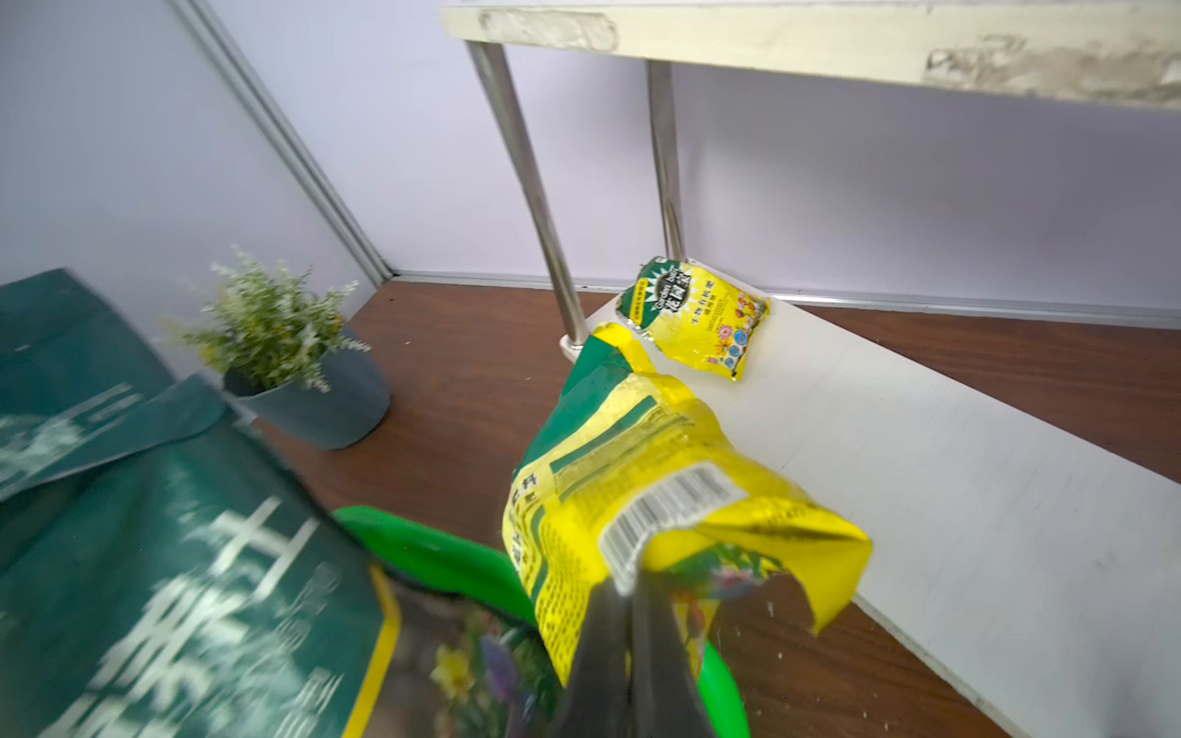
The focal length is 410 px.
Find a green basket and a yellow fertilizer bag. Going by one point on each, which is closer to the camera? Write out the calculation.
Green basket: pixel (453, 564), depth ~ 30.5 cm
Yellow fertilizer bag: pixel (686, 309), depth ~ 40.7 cm
Compare the depths: 30.5 < 40.7
Closer: green basket
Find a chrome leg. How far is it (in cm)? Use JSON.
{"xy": [489, 59], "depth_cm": 27.0}
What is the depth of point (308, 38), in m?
0.501
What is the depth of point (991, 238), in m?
0.400
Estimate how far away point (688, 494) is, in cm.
9.0
